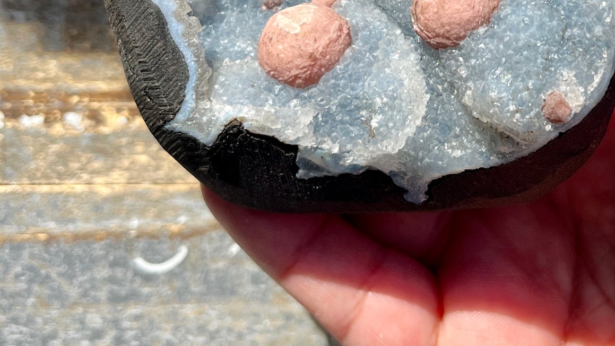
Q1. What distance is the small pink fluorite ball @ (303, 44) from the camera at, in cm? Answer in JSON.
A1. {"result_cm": 19.2}

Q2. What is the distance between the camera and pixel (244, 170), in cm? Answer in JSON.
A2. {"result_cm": 19.7}

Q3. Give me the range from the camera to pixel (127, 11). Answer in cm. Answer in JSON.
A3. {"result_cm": 19.5}

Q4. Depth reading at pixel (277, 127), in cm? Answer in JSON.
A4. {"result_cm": 19.1}

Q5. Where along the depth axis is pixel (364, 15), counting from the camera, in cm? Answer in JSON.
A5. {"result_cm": 20.3}

